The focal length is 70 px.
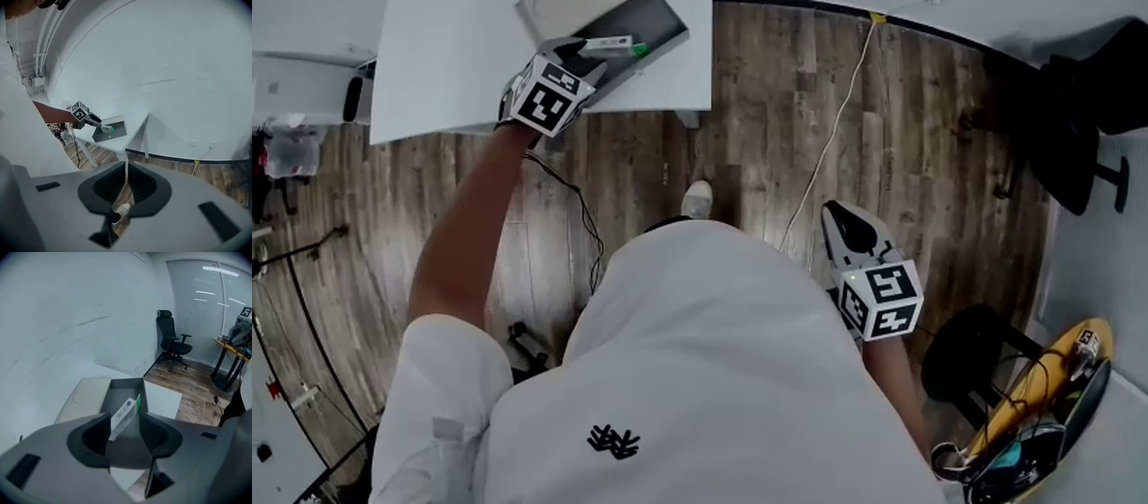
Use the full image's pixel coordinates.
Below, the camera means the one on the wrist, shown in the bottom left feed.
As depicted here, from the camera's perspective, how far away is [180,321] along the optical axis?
1.128 meters

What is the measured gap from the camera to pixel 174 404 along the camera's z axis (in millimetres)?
194

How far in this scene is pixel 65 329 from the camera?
0.311 meters

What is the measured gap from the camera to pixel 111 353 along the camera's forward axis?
0.628m

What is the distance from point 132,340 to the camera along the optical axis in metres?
0.785

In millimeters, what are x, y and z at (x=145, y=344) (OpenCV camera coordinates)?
(288, -499, 1023)

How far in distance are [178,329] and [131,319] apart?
1.321 meters

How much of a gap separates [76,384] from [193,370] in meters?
1.877

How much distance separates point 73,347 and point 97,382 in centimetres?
34.3

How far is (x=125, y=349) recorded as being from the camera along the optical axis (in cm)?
74.6

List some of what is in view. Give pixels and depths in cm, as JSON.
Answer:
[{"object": "black office chair", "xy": [173, 345], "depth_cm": 122.0}, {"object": "package", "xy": [125, 417], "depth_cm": 14.1}]

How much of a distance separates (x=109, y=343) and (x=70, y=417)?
1.929 feet

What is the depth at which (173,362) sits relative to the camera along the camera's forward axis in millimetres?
1346

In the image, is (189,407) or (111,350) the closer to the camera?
(111,350)

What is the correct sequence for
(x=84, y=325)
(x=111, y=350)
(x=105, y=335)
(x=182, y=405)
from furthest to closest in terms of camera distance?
(x=182, y=405), (x=111, y=350), (x=105, y=335), (x=84, y=325)

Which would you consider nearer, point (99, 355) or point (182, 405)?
point (99, 355)

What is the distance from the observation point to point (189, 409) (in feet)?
2.470

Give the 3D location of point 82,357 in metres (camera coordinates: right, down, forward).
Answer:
(-0.294, -0.142, 0.448)
